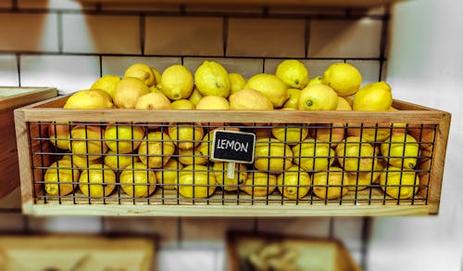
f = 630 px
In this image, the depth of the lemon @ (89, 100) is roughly 1109 mm.
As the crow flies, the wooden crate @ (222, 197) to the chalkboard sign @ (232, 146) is 104 mm.
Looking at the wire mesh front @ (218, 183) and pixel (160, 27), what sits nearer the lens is the wire mesh front @ (218, 183).
